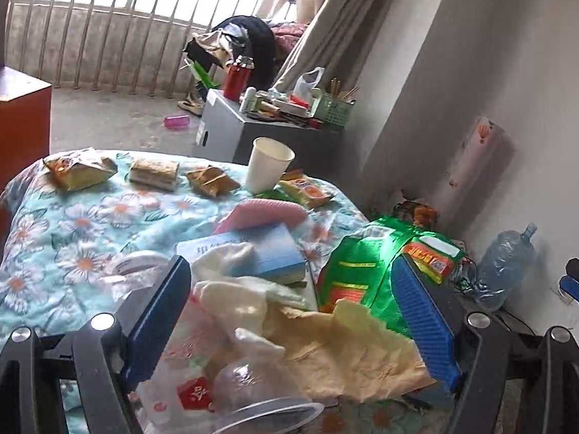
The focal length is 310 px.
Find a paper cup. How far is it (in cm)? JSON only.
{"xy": [267, 163], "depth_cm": 50.4}
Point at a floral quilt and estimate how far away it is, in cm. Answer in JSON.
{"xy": [50, 241], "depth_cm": 26.8}
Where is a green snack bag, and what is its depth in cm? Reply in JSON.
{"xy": [367, 263], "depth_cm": 34.7}
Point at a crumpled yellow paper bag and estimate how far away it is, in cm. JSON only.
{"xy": [351, 349], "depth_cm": 25.1}
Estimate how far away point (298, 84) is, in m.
1.446
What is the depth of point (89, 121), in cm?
147.7
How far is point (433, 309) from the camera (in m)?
0.082
